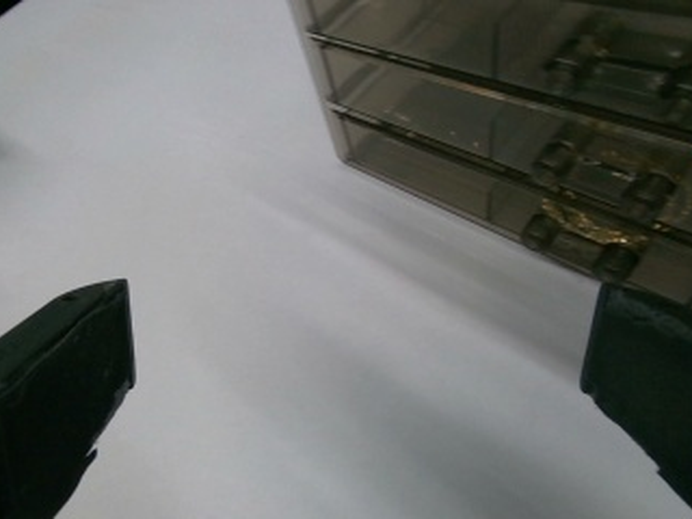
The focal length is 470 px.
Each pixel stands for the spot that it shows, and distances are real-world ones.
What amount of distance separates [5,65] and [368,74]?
415mm

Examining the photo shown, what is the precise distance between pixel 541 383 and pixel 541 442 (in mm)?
19

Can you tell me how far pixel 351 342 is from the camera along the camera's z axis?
0.604 ft

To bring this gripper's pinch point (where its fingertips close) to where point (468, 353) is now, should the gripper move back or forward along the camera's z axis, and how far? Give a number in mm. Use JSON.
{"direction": "forward", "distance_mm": 59}

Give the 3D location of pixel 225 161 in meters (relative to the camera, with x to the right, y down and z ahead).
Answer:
(-0.068, -0.055, 0.260)

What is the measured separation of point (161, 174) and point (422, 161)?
0.16 meters

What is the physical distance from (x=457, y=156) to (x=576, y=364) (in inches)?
3.25

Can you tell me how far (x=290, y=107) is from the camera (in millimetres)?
271

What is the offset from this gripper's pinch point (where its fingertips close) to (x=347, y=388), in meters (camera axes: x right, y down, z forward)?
(0.000, 0.041, 0.062)

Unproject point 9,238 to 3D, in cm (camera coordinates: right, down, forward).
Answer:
(-20.5, -1.3, 27.0)

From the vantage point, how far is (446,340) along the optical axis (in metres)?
0.18

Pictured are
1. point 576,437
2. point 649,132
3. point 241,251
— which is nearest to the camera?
point 649,132

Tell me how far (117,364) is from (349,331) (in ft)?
0.38

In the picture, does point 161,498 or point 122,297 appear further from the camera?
point 161,498

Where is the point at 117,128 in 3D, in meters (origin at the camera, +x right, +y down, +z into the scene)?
(-0.154, -0.088, 0.305)

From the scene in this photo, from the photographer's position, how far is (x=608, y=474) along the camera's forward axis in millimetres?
143

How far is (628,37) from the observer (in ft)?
0.36

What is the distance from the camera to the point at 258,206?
235 mm

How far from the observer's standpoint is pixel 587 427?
151mm

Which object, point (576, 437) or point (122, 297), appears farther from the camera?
point (576, 437)

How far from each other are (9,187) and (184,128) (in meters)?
0.13

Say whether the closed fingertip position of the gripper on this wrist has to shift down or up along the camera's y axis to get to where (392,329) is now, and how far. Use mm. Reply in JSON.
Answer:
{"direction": "down", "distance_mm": 21}

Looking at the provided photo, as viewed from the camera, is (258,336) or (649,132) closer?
(649,132)

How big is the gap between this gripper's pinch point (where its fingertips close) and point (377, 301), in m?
0.08

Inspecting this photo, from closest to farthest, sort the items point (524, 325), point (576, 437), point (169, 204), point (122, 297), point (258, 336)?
point (122, 297) → point (576, 437) → point (524, 325) → point (258, 336) → point (169, 204)

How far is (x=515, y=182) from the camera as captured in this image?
16.7cm

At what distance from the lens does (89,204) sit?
0.27 meters
